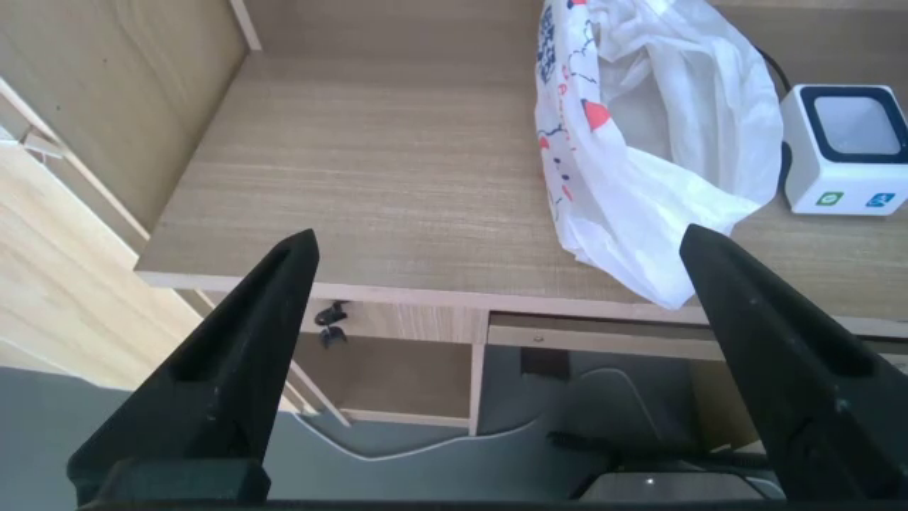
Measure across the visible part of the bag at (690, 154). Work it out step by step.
Physical span ≈ 19.0 cm
Opposite edges: (541, 154), (779, 154)
Span in pixels = 779 − 541 = 238 px
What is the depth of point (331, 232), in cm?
42.4
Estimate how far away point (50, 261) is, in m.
0.500
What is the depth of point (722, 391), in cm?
91.1
